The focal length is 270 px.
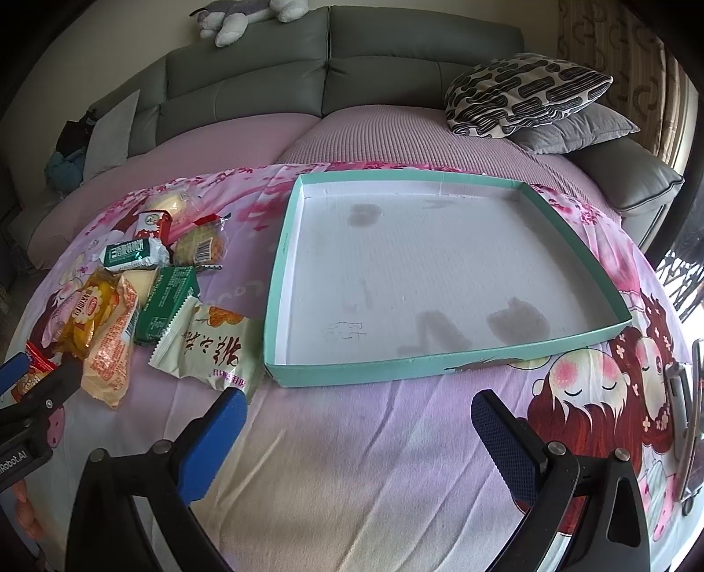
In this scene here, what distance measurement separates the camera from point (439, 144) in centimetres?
40.9

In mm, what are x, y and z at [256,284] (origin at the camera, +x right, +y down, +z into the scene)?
(-82, -22, 212)

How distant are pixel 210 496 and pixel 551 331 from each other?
261 mm

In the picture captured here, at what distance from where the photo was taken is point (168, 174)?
0.45 metres

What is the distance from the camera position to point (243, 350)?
157 mm

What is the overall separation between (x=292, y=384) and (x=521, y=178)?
472mm

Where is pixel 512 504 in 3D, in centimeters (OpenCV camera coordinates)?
(8.8, 10.9, 10.4)

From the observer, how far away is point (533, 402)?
141mm

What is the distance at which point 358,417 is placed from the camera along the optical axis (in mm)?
145

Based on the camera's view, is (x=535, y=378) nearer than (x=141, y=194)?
Yes

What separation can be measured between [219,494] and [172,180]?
58.4 centimetres

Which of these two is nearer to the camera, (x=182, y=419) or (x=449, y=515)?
(x=449, y=515)

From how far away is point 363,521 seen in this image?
0.355 ft

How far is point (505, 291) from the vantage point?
0.650 feet

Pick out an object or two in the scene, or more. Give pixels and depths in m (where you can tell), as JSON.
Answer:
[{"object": "patterned cushion", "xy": [524, 93]}, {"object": "pale pack", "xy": [210, 348], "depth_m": 0.155}, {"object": "shallow teal box", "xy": [440, 361], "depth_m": 0.142}]

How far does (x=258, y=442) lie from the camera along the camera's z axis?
13.6cm

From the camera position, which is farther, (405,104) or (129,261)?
(405,104)

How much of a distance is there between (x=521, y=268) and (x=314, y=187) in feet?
0.75
